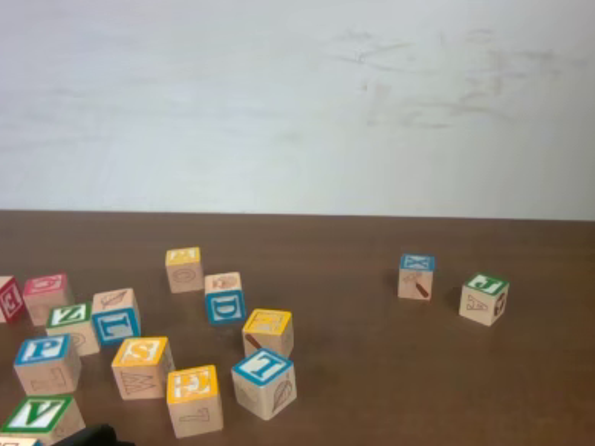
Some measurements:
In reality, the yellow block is 0.040 metres wide.
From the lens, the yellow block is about 0.334 metres away.
